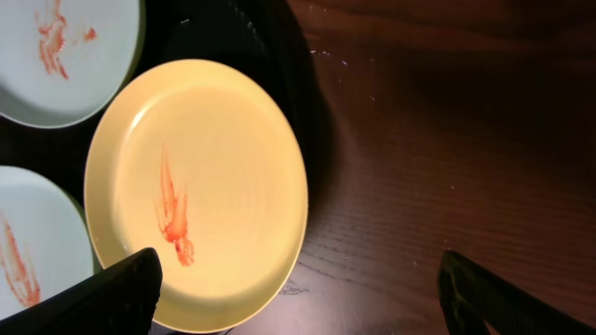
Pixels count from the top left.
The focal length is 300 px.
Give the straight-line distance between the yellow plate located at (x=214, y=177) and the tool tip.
The Euclidean distance from the gripper fingertips to the yellow plate located at (x=214, y=177) is 13.8 centimetres.
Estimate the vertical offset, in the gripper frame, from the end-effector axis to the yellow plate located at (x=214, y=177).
The up/down offset of the yellow plate located at (x=214, y=177) from the tool axis, in gripper coordinates, is 2.6 centimetres down.
